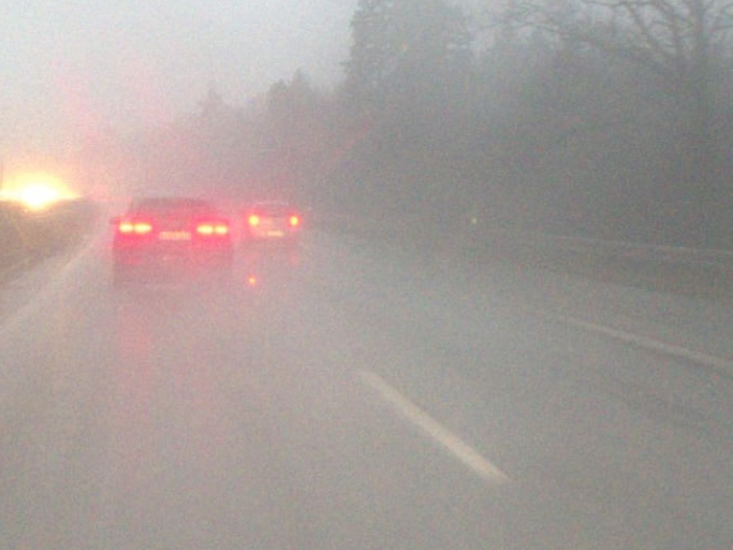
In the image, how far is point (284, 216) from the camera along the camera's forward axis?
2054 inches

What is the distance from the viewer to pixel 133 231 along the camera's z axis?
25119mm

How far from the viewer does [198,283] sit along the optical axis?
2503 centimetres

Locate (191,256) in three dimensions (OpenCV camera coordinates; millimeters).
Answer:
(-2560, -255, 25152)

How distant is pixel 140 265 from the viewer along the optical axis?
25.1 metres

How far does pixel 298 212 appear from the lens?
52301mm

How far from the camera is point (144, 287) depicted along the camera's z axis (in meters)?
25.0

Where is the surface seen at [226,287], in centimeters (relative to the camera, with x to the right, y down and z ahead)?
(-206, 18, 2536)

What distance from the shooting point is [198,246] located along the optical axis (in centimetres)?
2519

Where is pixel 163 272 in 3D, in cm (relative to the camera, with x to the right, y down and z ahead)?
(-296, -4, 2508)

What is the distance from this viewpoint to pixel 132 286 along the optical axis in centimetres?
2497

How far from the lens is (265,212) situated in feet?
171
